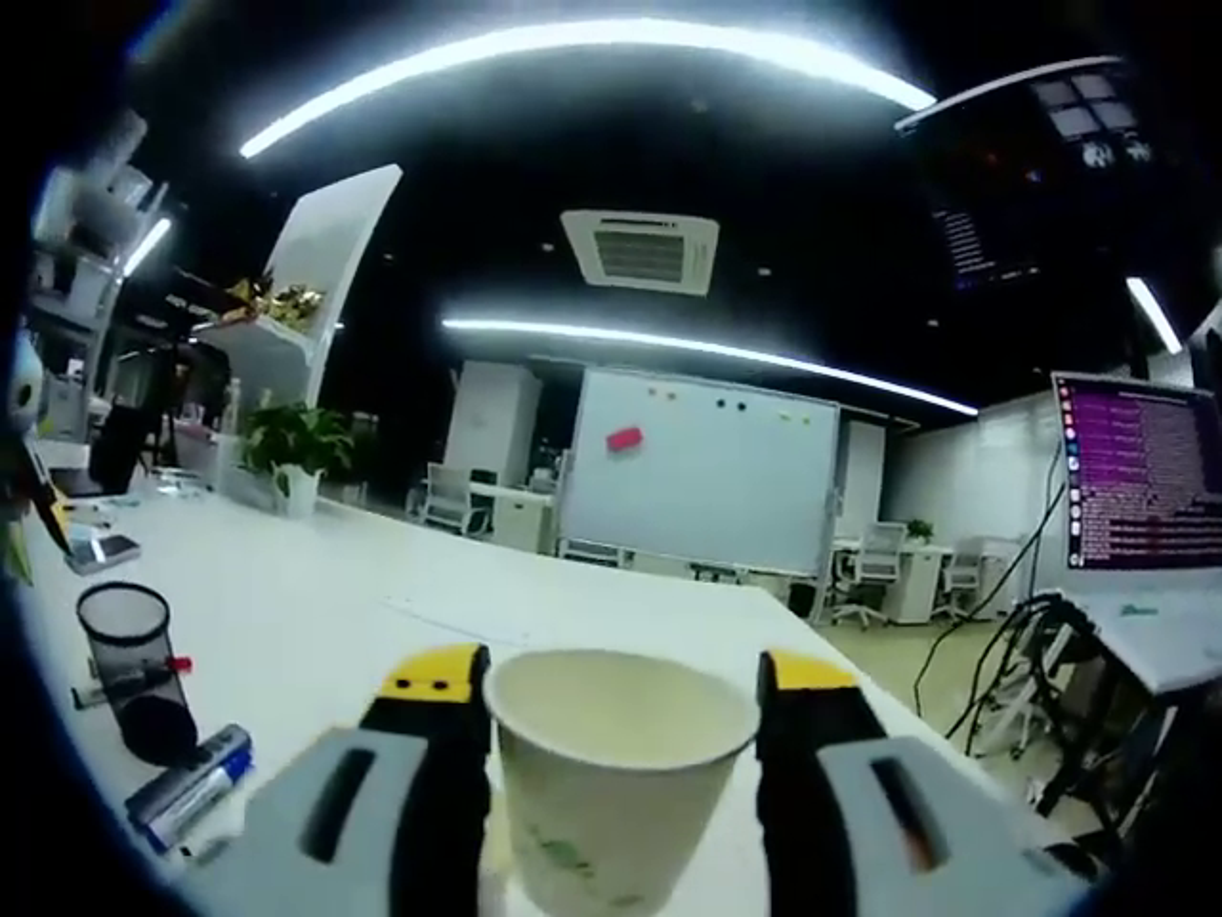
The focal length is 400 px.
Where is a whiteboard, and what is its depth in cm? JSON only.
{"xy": [722, 482], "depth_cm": 130.2}
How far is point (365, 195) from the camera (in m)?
1.129
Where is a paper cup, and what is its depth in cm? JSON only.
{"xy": [634, 772], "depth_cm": 5.8}
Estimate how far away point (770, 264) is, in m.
2.576
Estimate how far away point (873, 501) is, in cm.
519.8
